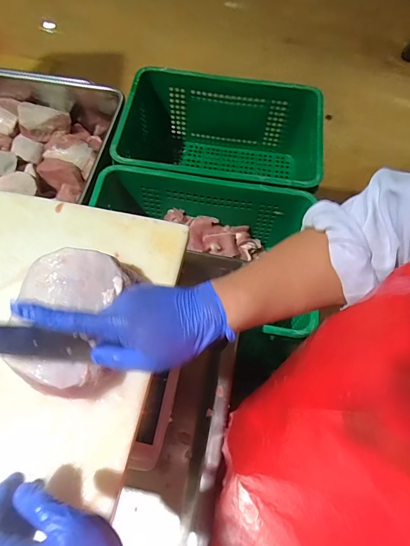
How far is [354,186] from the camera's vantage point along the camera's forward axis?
91.43 inches

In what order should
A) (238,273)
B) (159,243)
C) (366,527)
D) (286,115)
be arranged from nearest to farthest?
(366,527) → (238,273) → (159,243) → (286,115)

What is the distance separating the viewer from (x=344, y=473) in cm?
23.3

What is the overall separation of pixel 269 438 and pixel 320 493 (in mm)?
80

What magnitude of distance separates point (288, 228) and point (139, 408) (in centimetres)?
72.7

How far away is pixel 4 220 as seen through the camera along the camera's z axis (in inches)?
19.84

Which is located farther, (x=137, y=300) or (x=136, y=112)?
(x=136, y=112)

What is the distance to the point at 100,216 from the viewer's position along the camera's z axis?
0.514m

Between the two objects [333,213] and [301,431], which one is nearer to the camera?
[301,431]

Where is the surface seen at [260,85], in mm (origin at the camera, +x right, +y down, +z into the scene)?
(154, -526, 1037)

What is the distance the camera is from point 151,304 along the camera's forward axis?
339 mm

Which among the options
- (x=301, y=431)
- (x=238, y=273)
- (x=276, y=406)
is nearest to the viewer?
(x=301, y=431)

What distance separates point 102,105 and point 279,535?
3.925 ft

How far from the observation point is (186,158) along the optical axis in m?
1.272

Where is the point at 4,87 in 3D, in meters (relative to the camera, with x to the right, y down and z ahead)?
(-0.626, -0.579, 1.156)

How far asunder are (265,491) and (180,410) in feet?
1.031

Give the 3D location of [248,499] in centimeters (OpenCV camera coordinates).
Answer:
(4.0, 20.8, 34.0)

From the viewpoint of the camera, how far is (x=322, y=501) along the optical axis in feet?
0.800

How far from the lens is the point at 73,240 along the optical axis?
497mm

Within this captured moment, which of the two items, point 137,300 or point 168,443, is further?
point 168,443

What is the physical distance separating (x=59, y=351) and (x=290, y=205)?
27.72 inches

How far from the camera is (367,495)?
0.699 feet

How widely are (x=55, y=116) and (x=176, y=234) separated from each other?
868 millimetres
